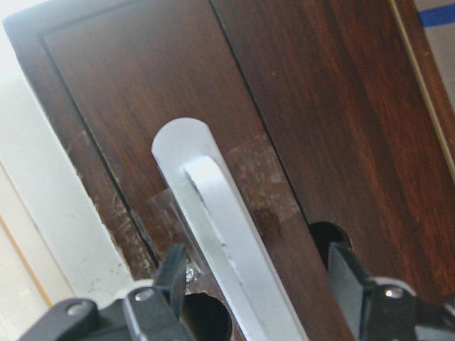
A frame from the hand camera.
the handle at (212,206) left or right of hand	Left.
